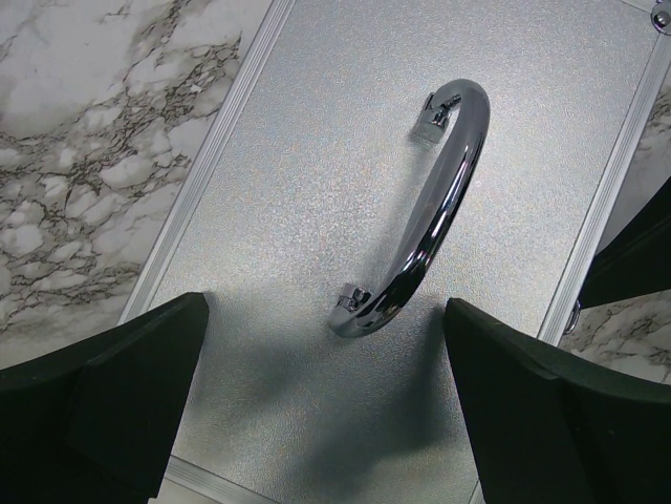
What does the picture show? Black gripper fingers are positioned near a shiny curved metal handle on a textured silver panel with ridged edges.
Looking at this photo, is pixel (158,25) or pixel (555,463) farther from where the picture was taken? pixel (158,25)
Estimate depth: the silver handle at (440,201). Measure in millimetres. ~112 mm
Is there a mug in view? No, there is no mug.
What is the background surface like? It is a white and grey surface with a marble pattern.
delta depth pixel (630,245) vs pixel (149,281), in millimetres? ~37 mm
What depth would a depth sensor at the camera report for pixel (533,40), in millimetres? ~162 mm
